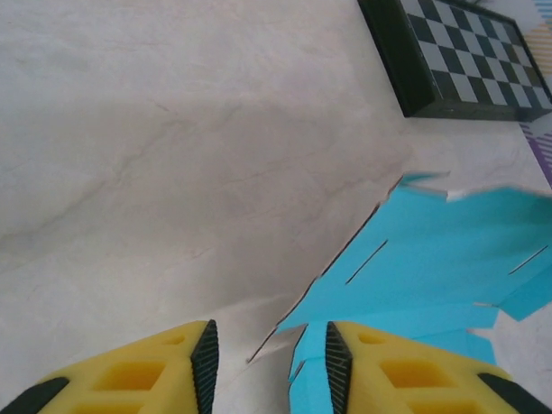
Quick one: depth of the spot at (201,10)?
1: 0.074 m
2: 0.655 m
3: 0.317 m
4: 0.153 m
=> 3
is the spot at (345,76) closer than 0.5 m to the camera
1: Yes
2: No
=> 1
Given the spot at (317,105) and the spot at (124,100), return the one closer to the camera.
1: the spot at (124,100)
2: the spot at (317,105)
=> 1
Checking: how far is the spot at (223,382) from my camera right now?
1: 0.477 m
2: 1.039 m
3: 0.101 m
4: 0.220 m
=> 4
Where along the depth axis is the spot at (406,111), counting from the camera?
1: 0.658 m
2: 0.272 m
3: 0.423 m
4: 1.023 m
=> 3
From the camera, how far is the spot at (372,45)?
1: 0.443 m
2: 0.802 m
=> 1
